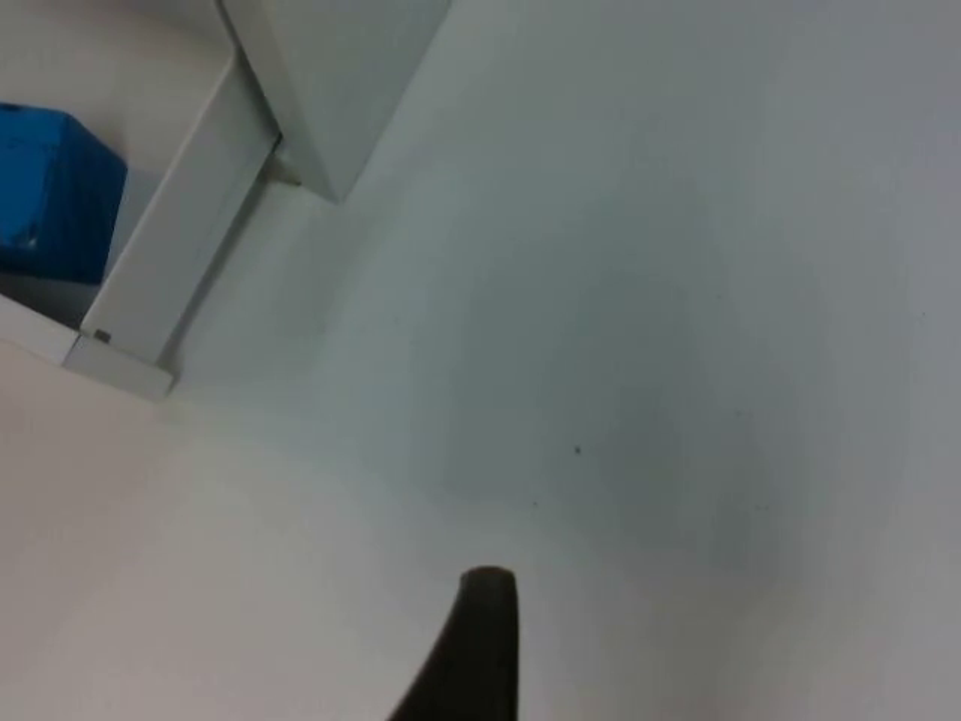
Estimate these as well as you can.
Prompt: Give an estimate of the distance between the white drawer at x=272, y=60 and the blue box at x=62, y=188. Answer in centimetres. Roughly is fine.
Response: 9 centimeters

